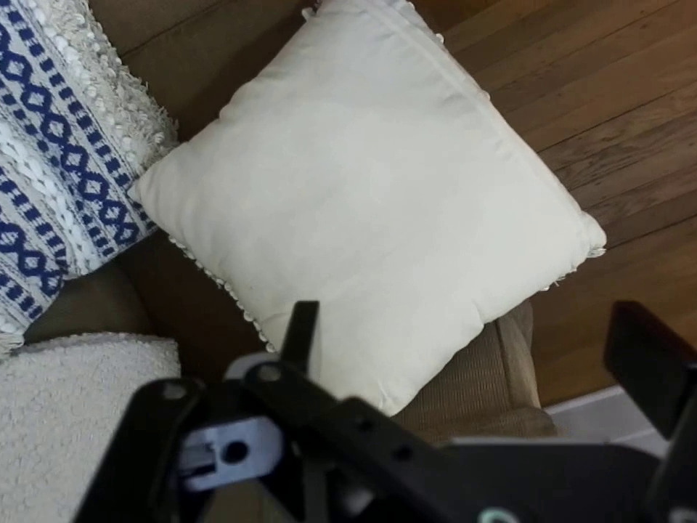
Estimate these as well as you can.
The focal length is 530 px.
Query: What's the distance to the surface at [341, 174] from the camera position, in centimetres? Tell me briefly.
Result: The z-distance from the camera to the surface at [341, 174] is 60.8 centimetres.
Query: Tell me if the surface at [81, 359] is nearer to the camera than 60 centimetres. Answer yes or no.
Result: No.
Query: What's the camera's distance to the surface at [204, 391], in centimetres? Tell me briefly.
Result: The surface at [204, 391] has a depth from the camera of 11.2 centimetres.
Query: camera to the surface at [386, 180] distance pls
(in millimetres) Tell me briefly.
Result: From where the picture was taken, the surface at [386, 180] is about 608 millimetres away.
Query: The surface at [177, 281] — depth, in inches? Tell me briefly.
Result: From where the picture was taken, the surface at [177, 281] is about 34.0 inches away.
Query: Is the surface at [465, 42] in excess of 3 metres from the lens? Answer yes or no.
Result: No.
